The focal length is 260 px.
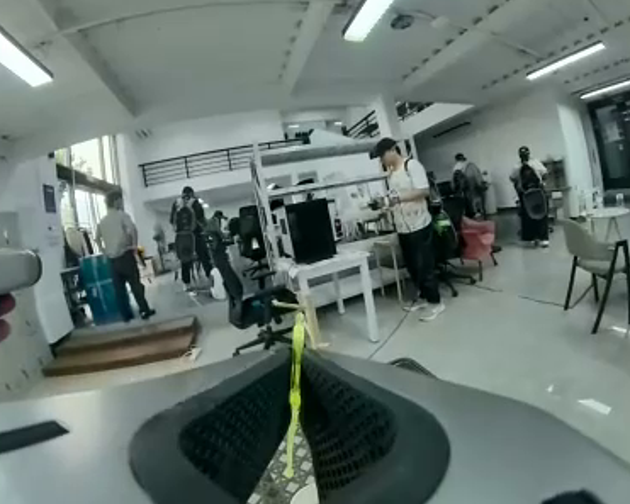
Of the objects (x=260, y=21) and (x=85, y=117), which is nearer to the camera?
(x=260, y=21)

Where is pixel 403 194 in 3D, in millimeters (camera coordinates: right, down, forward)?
(773, -494, 2139)

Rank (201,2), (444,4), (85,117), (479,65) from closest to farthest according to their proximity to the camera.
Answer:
(201,2), (444,4), (85,117), (479,65)

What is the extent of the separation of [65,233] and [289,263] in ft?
13.23

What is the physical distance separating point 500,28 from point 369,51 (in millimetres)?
1489

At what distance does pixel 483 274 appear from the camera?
2.86 m

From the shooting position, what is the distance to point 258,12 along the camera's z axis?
1550 millimetres

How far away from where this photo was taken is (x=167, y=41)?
1.57 meters

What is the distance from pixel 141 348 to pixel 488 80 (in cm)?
621.9

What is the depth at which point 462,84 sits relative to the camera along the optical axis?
3.45 metres

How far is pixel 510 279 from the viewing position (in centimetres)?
251.2

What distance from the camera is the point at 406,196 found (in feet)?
6.97

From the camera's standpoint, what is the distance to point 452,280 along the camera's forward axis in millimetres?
2898

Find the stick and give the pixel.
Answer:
[299, 345]

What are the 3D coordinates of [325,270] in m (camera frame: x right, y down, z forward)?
(0.074, 0.137, 1.863)

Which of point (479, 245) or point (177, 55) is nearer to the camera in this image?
point (177, 55)

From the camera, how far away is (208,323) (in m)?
3.00

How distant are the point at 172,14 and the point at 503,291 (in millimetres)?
3850
